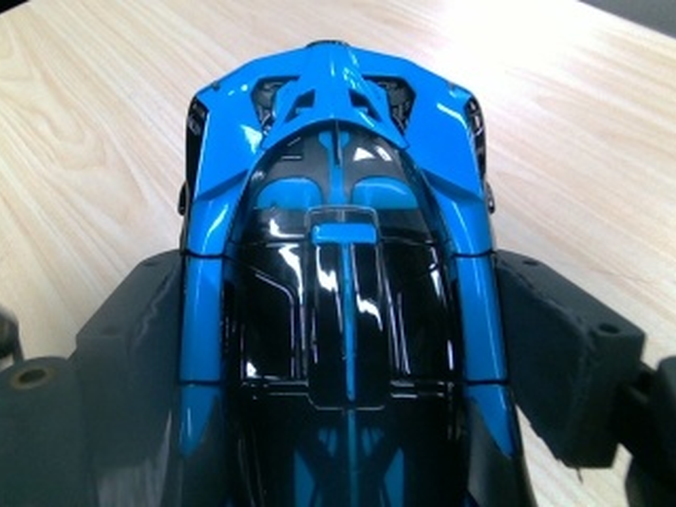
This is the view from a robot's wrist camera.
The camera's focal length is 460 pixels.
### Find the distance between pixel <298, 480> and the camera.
Maybe 7.6 centimeters.

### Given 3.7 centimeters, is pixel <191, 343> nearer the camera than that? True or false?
false

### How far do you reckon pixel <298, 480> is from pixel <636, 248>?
Best guess: 23.4 centimeters.

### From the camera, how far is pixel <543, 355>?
Looks like 7.5 centimeters.

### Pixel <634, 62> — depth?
Looks like 32.1 centimeters.

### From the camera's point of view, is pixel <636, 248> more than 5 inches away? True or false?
true

